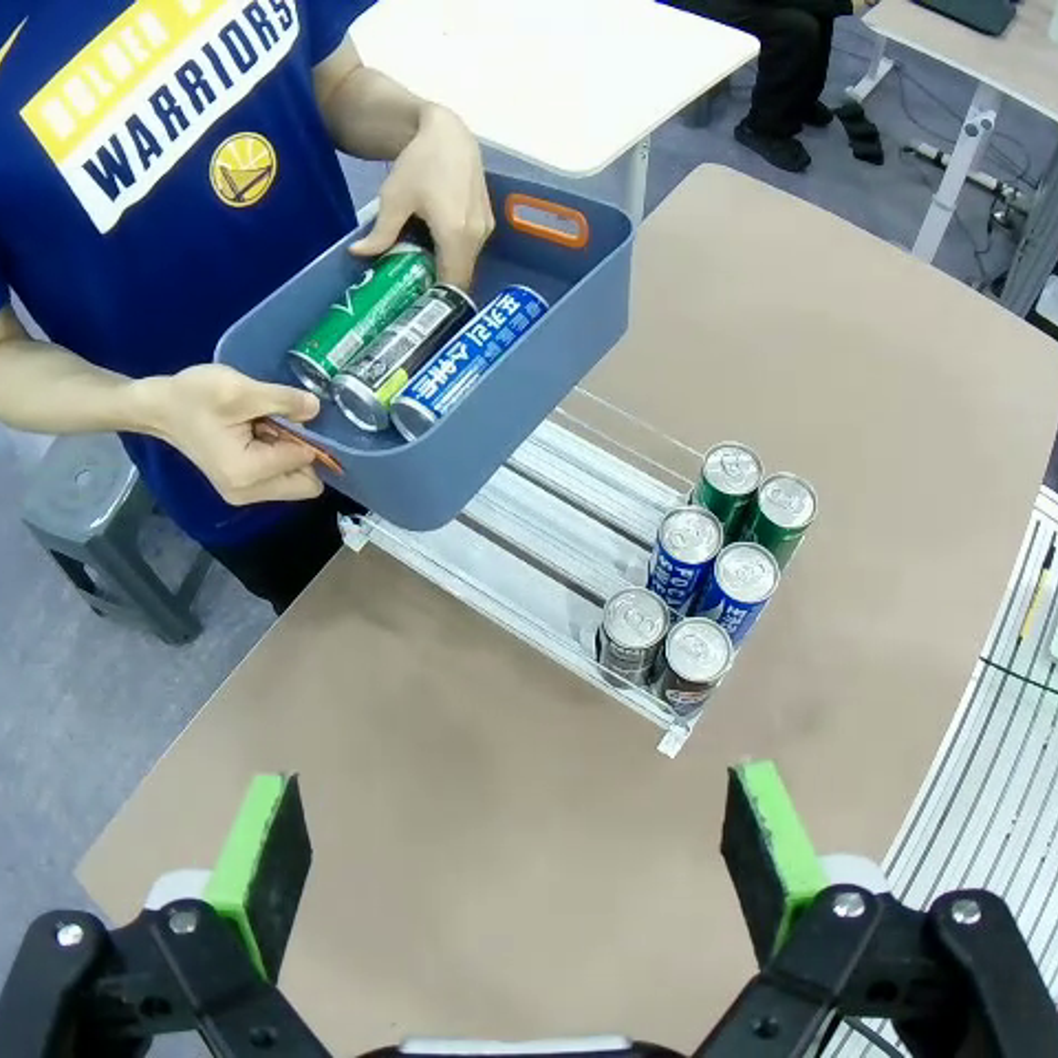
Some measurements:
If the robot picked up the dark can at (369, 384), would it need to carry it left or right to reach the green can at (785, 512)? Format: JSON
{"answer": "right"}

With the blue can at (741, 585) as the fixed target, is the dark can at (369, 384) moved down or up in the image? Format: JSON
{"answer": "down"}

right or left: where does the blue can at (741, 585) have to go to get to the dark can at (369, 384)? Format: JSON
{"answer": "left"}

